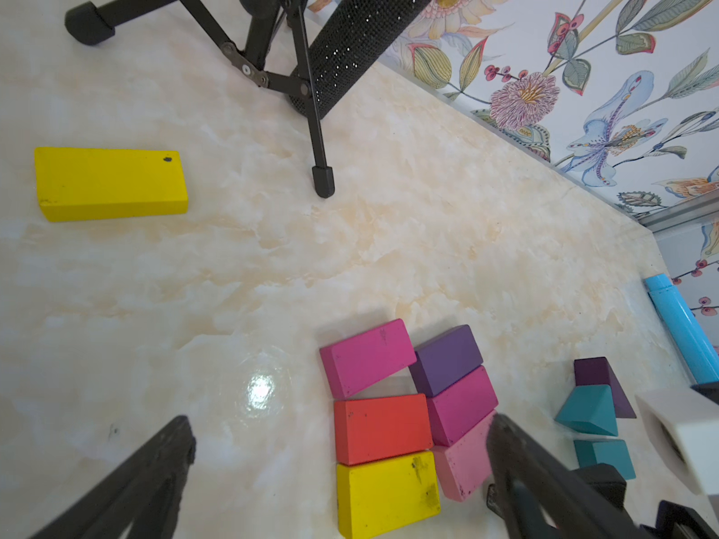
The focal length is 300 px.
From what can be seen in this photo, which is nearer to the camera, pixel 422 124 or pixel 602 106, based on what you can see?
pixel 422 124

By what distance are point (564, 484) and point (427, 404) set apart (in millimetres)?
134

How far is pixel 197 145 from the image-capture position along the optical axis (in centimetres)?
18.5

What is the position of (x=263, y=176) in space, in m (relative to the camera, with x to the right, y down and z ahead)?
(-0.067, -0.060, 0.203)

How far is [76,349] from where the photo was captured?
127 mm

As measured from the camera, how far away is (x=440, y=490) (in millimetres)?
202

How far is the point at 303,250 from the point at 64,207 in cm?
12.2

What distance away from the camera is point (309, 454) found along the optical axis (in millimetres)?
166

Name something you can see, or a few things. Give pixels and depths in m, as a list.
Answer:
- yellow brick [386, 492]: 0.169 m
- magenta [366, 356]: 0.187 m

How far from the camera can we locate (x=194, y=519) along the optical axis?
132mm

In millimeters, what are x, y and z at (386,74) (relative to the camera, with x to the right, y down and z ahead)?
(28, -196, 323)

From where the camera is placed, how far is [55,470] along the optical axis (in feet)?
0.37

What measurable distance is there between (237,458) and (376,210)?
0.18 meters

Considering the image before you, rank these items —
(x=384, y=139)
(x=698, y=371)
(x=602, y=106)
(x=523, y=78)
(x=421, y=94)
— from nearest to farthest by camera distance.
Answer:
(x=384, y=139)
(x=421, y=94)
(x=523, y=78)
(x=602, y=106)
(x=698, y=371)

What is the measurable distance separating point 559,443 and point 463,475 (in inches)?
5.43

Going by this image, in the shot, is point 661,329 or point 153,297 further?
point 661,329

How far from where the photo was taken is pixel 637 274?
1.691 ft

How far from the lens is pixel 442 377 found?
0.21 meters
